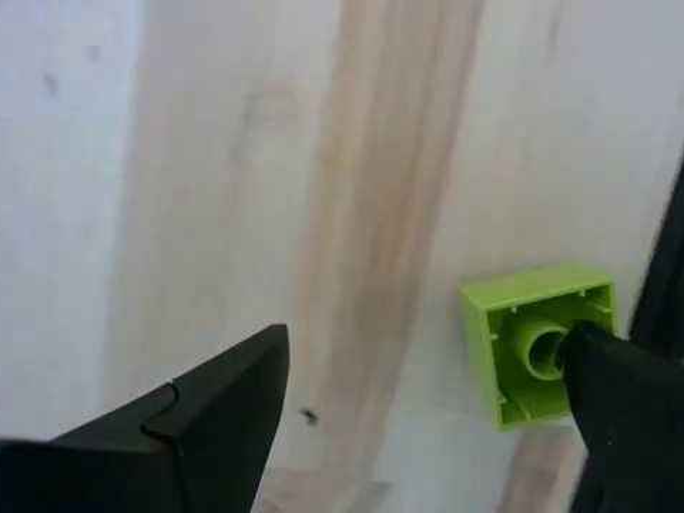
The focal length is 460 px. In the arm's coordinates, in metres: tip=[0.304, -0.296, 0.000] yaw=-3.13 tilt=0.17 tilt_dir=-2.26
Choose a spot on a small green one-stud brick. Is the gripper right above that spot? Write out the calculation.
Small green one-stud brick: at (525, 307)
Spot straight below the gripper: (414, 323)
Offset right in the picture ≈ 0.026 m
Offset up in the picture ≈ 0.006 m
Picture right, in the arm's axes = (cos(yaw), sin(yaw)) = (cos(-3.13), sin(-3.13)) = (-1.000, -0.012)
Picture up, in the arm's axes = (-sin(yaw), cos(yaw)) = (0.012, -1.000)
Move = offset right * picture right + offset up * picture up = 0.026 * (-1.000, -0.012) + 0.006 * (0.012, -1.000) = (-0.026, -0.006) m
Goal = tip + move = (0.304, -0.296) + (-0.026, -0.006) = (0.278, -0.302) m
Distance to move = sqrt((-0.026)^2 + (-0.006)^2) = 0.027 m
Lined up (within 0.02 m)? 0.027 >= 0.02, so no
